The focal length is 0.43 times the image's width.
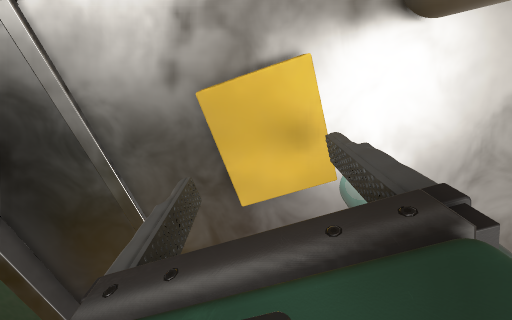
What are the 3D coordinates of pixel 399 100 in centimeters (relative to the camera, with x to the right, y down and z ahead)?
(13.8, -5.7, 22.0)

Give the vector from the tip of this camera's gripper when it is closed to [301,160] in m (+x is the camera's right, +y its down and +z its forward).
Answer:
(0.039, -0.007, 0.031)

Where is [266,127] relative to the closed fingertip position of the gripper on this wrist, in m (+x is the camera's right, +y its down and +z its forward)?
(0.006, -0.036, 0.018)

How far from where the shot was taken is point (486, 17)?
19.4 cm

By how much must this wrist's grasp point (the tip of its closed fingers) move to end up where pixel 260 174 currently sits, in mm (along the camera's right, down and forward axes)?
(1, 6, 36)

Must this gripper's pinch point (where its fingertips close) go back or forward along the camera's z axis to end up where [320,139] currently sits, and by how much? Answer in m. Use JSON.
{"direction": "forward", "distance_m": 0.023}

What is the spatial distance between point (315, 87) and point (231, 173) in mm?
108

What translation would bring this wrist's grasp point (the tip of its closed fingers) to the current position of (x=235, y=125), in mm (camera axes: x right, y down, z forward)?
(-22, -38, 17)

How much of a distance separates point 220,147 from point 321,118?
0.094m

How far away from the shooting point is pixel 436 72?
0.211m

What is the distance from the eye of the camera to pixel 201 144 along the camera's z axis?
0.771ft

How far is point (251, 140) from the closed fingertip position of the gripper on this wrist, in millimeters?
35

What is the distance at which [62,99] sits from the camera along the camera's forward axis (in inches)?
8.32

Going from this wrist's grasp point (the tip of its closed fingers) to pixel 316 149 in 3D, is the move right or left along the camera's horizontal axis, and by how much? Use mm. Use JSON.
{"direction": "right", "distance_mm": 52}

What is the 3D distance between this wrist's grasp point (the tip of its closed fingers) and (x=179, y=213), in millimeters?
70

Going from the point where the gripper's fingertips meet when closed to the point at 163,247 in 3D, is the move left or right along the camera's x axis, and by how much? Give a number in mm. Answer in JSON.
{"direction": "left", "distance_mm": 52}

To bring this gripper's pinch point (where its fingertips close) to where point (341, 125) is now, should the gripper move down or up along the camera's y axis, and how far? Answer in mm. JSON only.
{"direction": "up", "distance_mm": 42}

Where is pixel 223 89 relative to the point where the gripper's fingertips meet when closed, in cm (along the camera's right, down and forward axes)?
(-3.1, -6.6, 0.5)

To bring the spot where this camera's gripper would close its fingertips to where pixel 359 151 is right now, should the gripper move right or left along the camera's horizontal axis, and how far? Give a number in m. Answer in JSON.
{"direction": "right", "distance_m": 0.055}

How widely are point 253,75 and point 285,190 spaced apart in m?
0.112
